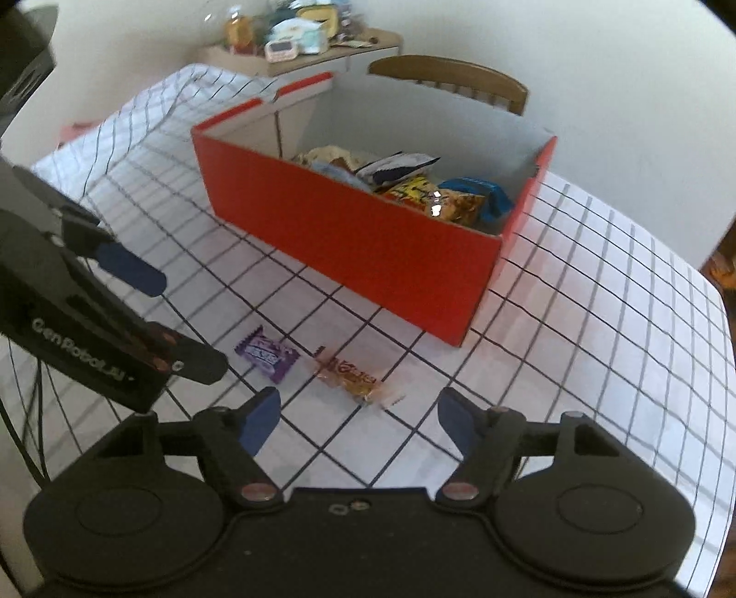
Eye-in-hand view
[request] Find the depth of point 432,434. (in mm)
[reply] Roughly 209 millimetres from the viewpoint.
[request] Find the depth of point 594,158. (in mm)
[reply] Roughly 819 millimetres from the viewpoint.
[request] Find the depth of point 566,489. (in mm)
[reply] Roughly 51 millimetres from the viewpoint.
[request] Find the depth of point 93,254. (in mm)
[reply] Roughly 149 millimetres from the viewpoint.
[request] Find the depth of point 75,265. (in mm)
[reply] Roughly 95 millimetres from the viewpoint.
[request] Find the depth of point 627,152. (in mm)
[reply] Roughly 722 millimetres from the viewpoint.
